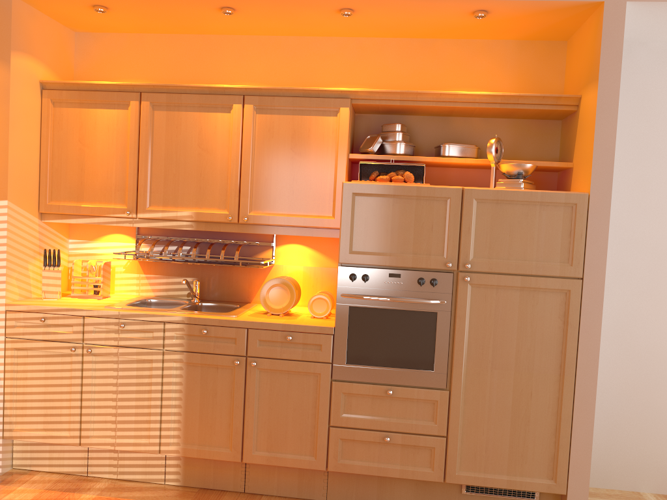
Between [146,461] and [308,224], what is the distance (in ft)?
5.18

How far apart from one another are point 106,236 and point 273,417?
1.64 meters

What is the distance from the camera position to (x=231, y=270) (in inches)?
142

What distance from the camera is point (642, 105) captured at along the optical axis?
10.8 ft

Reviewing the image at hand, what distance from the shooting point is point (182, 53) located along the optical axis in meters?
3.58

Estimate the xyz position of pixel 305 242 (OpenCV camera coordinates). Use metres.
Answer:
(-0.17, -0.05, 3.55)

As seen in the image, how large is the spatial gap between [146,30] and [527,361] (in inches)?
115

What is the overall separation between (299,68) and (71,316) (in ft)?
6.34

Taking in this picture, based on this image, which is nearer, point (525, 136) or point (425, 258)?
point (425, 258)

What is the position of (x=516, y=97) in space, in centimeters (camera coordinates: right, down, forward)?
(97, -80, 305)

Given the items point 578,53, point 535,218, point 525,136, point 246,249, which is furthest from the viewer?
point 246,249

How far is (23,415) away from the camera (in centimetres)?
317

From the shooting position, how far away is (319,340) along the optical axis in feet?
9.69

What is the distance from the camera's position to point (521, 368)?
113 inches

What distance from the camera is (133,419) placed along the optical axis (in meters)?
3.10

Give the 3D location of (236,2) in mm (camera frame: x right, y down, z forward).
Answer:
(-502, -1283, 2998)

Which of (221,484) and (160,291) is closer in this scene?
(221,484)

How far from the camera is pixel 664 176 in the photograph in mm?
3299

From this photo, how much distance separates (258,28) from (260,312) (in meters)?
1.66

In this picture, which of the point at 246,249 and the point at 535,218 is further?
the point at 246,249

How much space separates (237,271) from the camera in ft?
11.8

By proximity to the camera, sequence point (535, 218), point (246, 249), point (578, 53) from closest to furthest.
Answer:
point (535, 218) < point (578, 53) < point (246, 249)

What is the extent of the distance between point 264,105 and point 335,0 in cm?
67
